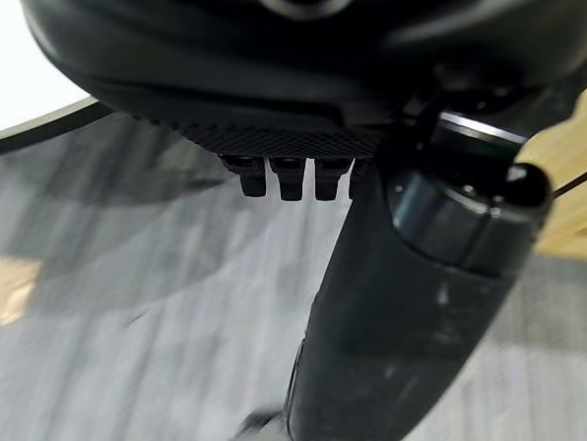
Find which of point (3,130) and point (479,29) lies farther from the camera. Answer: Point (3,130).
What depth would a depth sensor at the camera report for point (152,297) (inches)? Round it. Write numbers in words. Answer: Twenty-five inches.
Find the distance between point (554,99) and point (75,350). Answer in inches. Round it. Write numbers in words. Answer: Thirty inches.
Of the two, point (90,220) and point (357,323), which is closest to the camera? Answer: Point (357,323).
Which of these is closer to the viewer: point (75,350) or point (554,99)? Answer: Point (554,99).
What's the 3D distance point (479,29) to point (90,220) (inches)? Round it. Write numbers in words. Answer: Thirty-two inches.
what's the real distance point (3,130) to point (357,323)
Answer in inches. Round it. Write numbers in words. Answer: Sixteen inches.
